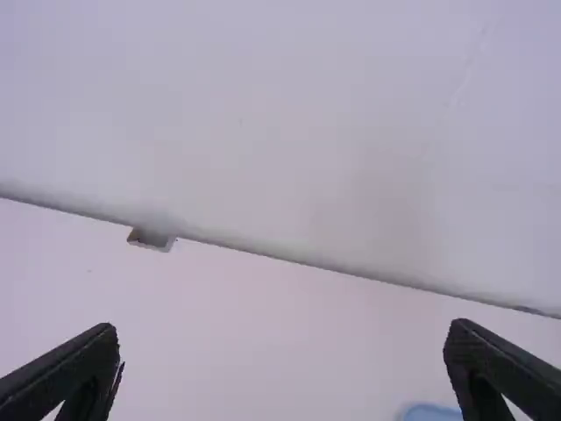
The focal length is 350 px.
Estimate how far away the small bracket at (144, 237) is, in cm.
52.9
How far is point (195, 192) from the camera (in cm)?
47.7
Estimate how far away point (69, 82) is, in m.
0.391
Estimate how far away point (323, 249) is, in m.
0.511
